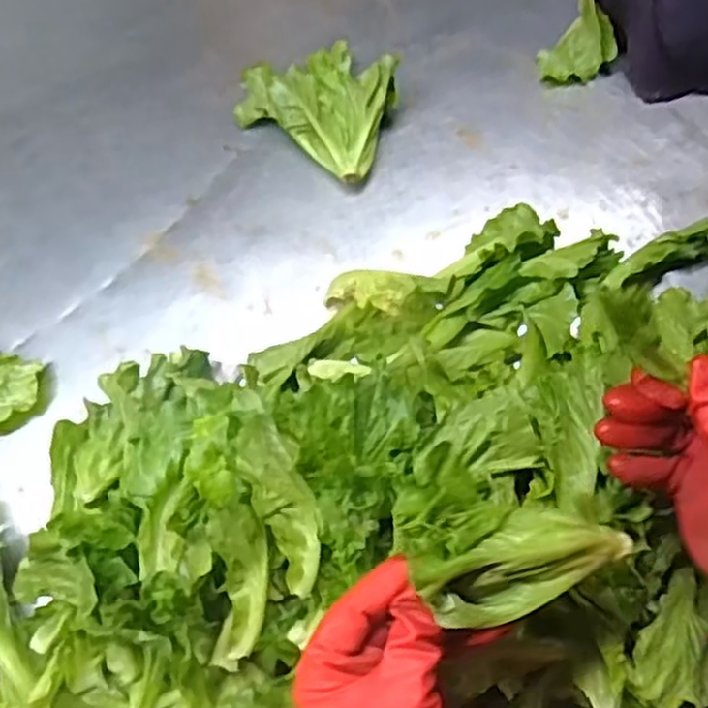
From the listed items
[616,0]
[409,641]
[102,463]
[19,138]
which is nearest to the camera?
[409,641]

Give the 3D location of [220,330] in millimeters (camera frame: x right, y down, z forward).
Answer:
(-88, -13, 545)

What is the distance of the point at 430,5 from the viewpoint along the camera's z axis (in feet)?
2.022

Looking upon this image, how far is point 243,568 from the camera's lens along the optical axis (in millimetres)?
399

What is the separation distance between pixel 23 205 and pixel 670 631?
0.525m

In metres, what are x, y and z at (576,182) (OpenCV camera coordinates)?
(0.161, -0.120, 0.555)

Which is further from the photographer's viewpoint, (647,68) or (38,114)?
(38,114)

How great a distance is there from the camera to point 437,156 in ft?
1.880

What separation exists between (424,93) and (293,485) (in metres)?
0.329

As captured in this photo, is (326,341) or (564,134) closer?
(326,341)

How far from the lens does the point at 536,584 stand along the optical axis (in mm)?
314

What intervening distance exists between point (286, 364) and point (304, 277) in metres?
0.081

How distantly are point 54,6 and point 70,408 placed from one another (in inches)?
12.59

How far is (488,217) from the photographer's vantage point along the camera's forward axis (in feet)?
1.799

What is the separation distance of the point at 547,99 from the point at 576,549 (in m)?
0.382

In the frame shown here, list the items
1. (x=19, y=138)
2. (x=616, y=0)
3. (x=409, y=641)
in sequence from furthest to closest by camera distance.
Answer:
(x=19, y=138), (x=616, y=0), (x=409, y=641)

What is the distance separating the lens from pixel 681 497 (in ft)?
1.195

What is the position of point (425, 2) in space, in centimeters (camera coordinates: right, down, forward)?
(5.8, -26.2, 61.9)

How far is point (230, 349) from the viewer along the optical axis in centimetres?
53.7

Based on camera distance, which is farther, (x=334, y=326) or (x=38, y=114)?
(x=38, y=114)

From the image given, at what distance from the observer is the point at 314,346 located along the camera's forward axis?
507 millimetres

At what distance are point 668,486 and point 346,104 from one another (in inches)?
13.69

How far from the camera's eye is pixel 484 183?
0.562m
